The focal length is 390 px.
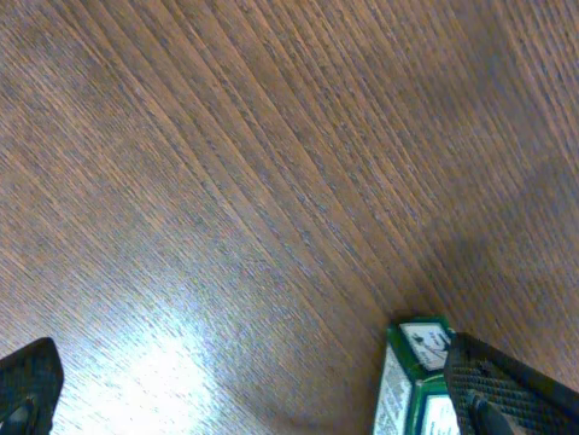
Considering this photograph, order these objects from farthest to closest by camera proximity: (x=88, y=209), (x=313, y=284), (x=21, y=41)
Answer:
(x=313, y=284), (x=88, y=209), (x=21, y=41)

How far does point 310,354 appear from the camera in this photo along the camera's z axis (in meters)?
0.166

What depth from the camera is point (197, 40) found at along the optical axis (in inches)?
4.60

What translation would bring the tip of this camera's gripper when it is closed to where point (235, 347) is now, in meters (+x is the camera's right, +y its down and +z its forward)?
(-0.013, 0.020, 0.066)

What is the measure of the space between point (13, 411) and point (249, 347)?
98 millimetres

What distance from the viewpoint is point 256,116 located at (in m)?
0.127

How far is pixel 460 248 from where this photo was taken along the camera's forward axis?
153 millimetres

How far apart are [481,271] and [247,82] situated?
11.4 cm

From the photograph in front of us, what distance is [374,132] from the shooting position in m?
0.133

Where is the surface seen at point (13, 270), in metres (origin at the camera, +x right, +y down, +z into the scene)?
(-0.104, 0.020, 0.138)

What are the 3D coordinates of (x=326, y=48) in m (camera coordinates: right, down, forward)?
(0.011, -0.052, 0.122)

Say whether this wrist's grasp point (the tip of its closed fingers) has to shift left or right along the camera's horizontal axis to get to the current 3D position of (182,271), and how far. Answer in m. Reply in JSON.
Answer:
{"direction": "left", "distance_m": 0.031}

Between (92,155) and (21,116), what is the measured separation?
0.081ft

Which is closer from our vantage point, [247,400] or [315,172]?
[315,172]

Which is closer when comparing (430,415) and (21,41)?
(21,41)

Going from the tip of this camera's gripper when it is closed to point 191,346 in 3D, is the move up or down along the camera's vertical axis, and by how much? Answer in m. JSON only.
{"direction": "down", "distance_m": 0.019}

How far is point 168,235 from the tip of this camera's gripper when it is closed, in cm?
6.3

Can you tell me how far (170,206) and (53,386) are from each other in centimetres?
6.6

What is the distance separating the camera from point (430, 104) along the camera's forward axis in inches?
5.19

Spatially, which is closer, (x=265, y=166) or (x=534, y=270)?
(x=265, y=166)

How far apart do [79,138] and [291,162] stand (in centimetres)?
7.1

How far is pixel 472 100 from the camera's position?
0.133m

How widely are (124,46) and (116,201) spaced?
51 millimetres

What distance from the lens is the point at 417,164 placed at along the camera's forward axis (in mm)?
139

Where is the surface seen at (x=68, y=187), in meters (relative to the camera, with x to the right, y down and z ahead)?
(-0.077, -0.010, 0.129)

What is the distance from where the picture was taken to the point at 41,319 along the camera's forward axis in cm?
14.7

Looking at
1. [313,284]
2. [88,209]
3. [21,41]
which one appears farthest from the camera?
[313,284]
